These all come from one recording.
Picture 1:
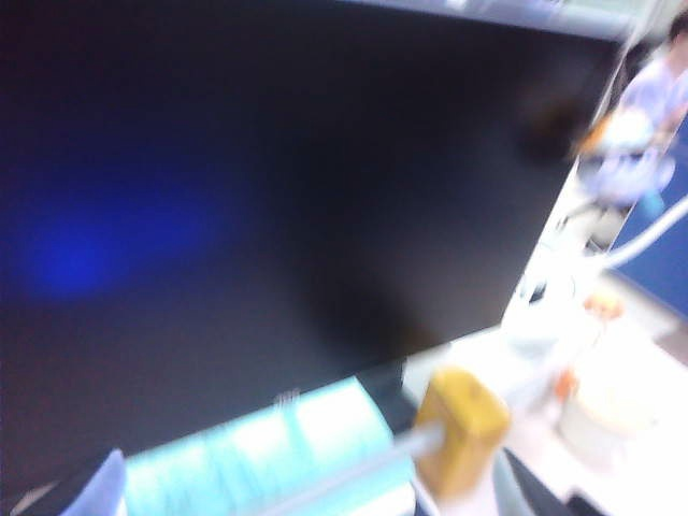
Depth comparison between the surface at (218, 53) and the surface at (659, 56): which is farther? The surface at (659, 56).
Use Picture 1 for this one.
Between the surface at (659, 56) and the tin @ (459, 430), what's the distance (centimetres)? Around 259.7 cm.
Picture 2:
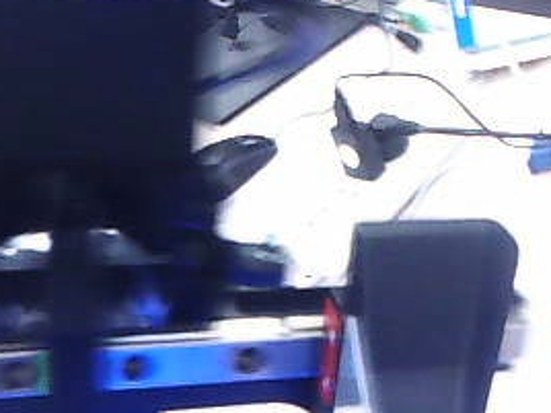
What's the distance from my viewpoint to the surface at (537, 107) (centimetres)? Around 79.4 cm.
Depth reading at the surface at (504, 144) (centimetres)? Around 77.7 cm.
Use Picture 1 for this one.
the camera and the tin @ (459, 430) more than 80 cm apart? No.
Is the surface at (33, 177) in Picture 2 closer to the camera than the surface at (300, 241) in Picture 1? Yes.
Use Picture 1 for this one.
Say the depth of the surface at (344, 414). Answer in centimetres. Around 50.3 cm.
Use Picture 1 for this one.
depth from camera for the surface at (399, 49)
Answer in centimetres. Around 26.0 cm.
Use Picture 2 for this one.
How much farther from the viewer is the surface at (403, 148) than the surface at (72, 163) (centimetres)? Around 60.8 cm.
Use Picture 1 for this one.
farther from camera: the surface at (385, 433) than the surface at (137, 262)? Yes.
